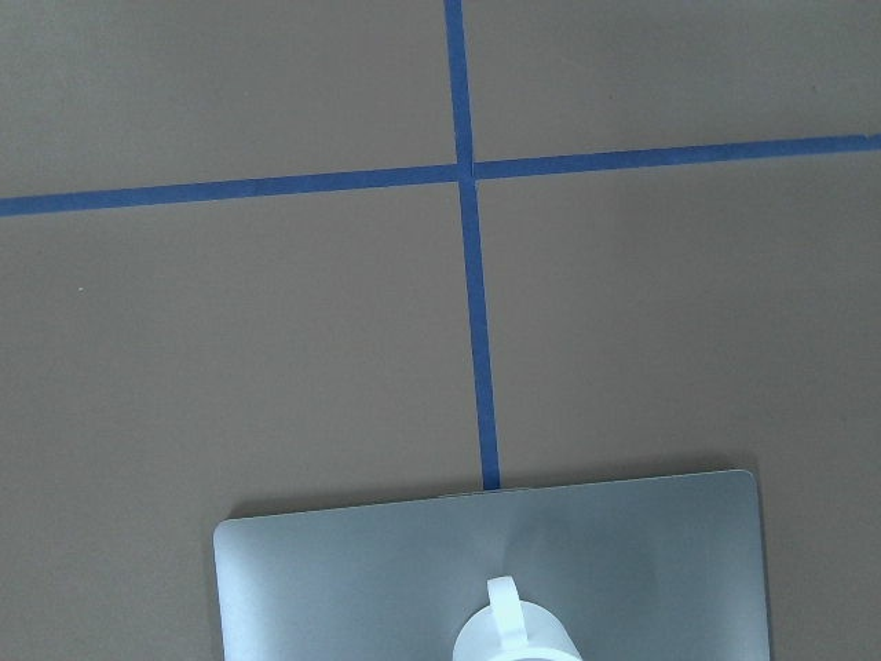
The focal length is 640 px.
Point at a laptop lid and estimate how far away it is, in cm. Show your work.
Location: (344, 580)
Endpoints: (215, 565), (764, 565)
Span in pixels = 764 - 215 = 549 px
Real span: about 30.8 cm
Distance = focal length * real span / span in pixels = 640 * 30.8 / 549 = 35.9 cm
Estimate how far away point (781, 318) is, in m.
0.37
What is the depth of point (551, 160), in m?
0.36
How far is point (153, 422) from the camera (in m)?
0.36
